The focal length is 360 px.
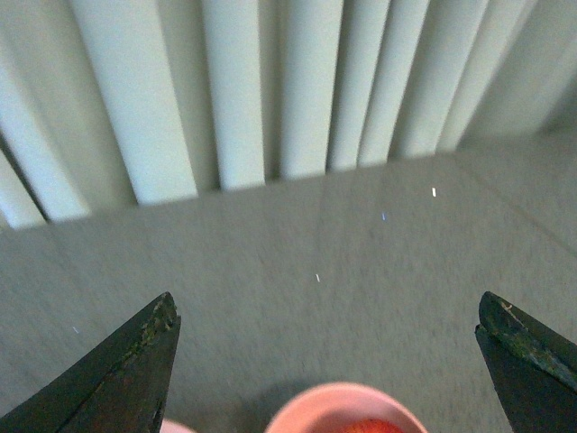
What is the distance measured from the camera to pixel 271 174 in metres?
0.597

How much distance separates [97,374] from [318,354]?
322 millimetres

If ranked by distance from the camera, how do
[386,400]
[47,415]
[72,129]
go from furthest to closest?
[72,129], [386,400], [47,415]

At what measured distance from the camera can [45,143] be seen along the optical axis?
0.416 meters

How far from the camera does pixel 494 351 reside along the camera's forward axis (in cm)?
8.9

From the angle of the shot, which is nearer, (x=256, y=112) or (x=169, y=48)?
(x=169, y=48)

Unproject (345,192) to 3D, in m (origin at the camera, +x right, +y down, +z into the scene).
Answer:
(0.094, -0.047, 0.588)

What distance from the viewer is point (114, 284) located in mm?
426

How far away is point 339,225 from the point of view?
525 millimetres

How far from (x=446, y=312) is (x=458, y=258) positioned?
10.0cm

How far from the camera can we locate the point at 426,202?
57.5 centimetres

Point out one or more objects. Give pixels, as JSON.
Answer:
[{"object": "apple", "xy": [371, 426]}]

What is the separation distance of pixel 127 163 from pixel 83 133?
0.212 feet

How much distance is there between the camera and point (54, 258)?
453 millimetres

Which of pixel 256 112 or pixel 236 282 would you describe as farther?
pixel 256 112

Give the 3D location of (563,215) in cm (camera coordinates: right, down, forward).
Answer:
(43.6, -1.0, 56.5)

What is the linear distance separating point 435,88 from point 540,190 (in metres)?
0.258

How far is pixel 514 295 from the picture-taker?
17.09 inches
